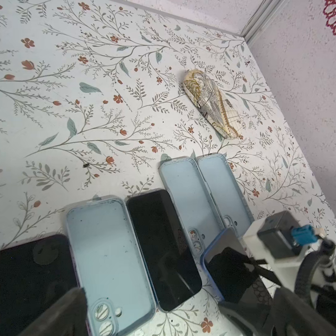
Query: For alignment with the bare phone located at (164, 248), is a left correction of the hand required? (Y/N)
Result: Y
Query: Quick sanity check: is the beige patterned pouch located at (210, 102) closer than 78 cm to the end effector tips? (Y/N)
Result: Y
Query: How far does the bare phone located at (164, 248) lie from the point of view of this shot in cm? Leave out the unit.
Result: 28.2
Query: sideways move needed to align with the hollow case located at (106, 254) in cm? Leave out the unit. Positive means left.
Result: 9.2
